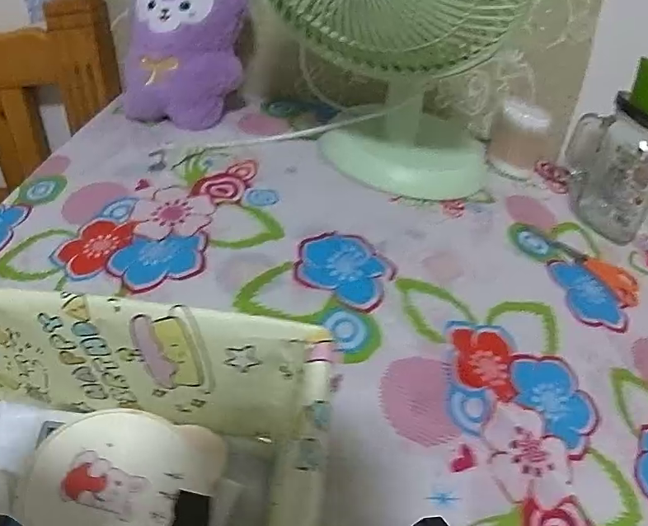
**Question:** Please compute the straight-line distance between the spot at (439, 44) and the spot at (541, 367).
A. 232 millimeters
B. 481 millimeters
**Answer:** A

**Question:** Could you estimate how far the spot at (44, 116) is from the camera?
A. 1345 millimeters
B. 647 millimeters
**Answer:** B

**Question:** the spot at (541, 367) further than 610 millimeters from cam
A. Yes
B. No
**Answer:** B

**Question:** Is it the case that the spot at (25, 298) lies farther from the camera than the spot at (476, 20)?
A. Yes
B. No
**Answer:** B

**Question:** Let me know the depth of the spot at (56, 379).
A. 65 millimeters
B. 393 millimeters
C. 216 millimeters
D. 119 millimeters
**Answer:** C

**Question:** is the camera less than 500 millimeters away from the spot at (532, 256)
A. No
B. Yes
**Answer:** B

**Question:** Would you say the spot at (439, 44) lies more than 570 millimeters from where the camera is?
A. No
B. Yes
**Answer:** A

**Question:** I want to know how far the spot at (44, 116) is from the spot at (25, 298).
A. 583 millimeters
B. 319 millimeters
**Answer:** A

